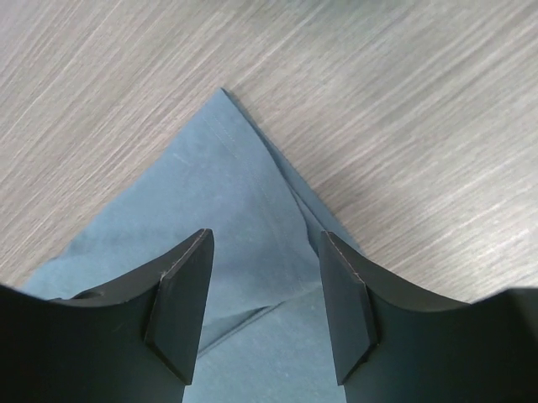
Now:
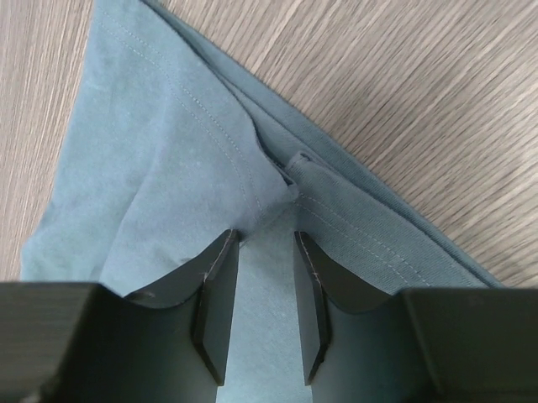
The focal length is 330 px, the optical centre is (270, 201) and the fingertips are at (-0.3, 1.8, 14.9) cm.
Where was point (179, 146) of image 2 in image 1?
[239, 223]
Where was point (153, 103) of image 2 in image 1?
[224, 185]
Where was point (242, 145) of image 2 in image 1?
[293, 237]
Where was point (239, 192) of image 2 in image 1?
[281, 268]
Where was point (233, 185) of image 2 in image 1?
[276, 262]
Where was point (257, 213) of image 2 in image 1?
[296, 286]
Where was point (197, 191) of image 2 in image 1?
[242, 260]
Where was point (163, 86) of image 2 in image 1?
[239, 176]
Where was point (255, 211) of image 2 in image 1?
[295, 285]
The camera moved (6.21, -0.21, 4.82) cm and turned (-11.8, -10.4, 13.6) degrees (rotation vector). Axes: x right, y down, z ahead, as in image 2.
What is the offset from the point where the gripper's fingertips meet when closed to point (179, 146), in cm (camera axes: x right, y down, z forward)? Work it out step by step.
In image 1: (239, 223)
Lens distortion: small
Without the rotation = (239, 223) rotated by (11.8, 10.4, -13.6) degrees = (297, 155)
Parallax in x = 297 - 179 = 118 px
Pixels from centre = 297 - 270 = 27 px
Depth = (focal length × move right - pixels from centre × move ahead) / parallax = (330 × 6.21 - 27 × 4.82) / 118 = (2049.3 - 130.14) / 118 = 1919.16 / 118 = 16.3 cm
Right of the camera = (x - centre x) × depth / focal length = (179 - 270) × 16.3 / 330 = -4.5 cm
Down from the camera = (y - centre y) × depth / focal length = (146 - 201) × 16.3 / 330 = -2.7 cm
From the fingertips = (right, down, depth) - fingertips = (-4.5, -2.7, 16.3) - (-0.3, 1.8, 14.9) = (-4.2, -4.5, 1.4) cm
Between the fingers? no
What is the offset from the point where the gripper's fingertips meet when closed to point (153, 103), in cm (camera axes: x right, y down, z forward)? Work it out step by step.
In image 1: (224, 185)
Lens distortion: small
Without the rotation = (224, 185) rotated by (11.8, 10.4, -13.6) degrees = (273, 121)
Parallax in x = 273 - 153 = 120 px
Pixels from centre = 273 - 270 = 3 px
Depth = (focal length × move right - pixels from centre × move ahead) / parallax = (330 × 6.21 - 3 × 4.82) / 120 = (2049.3 - 14.46) / 120 = 2034.84 / 120 = 17.0 cm
Right of the camera = (x - centre x) × depth / focal length = (153 - 270) × 17.0 / 330 = -6.0 cm
Down from the camera = (y - centre y) × depth / focal length = (103 - 201) × 17.0 / 330 = -5.0 cm
From the fingertips = (right, down, depth) - fingertips = (-6.0, -5.0, 17.0) - (-0.3, 1.8, 14.9) = (-5.7, -6.8, 2.1) cm
Between the fingers? no
